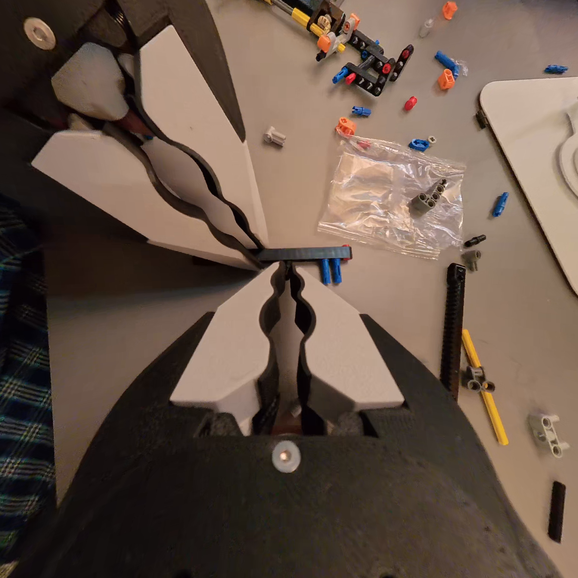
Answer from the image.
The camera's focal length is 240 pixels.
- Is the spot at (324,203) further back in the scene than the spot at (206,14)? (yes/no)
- yes
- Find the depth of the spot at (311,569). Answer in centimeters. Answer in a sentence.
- It's 3.7 cm away.
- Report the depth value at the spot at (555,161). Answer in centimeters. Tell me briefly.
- Depth: 21.8 cm.
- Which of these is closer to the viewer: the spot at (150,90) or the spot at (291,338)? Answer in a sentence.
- That would be the spot at (150,90).
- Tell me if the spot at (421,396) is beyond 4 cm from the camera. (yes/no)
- yes
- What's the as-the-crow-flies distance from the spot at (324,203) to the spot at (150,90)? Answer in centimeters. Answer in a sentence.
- They're about 12.1 cm apart.
